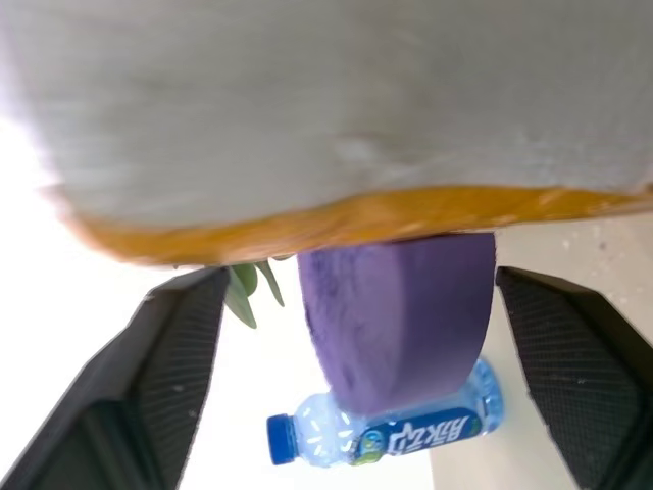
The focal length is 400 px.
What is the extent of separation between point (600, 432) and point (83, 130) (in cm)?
9.6

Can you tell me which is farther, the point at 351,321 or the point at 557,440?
the point at 351,321

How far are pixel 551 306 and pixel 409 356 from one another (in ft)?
0.101

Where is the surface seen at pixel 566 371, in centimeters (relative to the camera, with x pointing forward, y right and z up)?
(7.4, 4.5, -2.3)

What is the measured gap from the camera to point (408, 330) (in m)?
0.087

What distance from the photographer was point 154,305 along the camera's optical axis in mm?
72

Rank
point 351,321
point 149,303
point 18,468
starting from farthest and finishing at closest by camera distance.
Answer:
point 351,321 → point 149,303 → point 18,468

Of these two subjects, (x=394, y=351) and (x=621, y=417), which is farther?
(x=394, y=351)

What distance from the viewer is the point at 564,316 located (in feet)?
0.247

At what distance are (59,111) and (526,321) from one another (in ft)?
0.310

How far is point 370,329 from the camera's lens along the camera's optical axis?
101 mm

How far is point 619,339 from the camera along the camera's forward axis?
0.066 m

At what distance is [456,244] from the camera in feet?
0.274

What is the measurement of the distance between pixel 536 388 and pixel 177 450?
0.235 ft

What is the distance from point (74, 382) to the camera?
60 millimetres

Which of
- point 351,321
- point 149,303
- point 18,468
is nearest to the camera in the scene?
point 18,468

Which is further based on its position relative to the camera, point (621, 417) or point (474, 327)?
point (474, 327)

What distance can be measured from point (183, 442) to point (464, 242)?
0.066 meters

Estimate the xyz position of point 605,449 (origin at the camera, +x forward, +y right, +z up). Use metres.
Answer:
(0.065, 0.046, -0.033)

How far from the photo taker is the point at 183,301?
0.073m

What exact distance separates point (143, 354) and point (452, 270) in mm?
61

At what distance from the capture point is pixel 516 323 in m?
0.088

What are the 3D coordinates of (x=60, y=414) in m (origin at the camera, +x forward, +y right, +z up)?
(0.057, -0.038, -0.024)
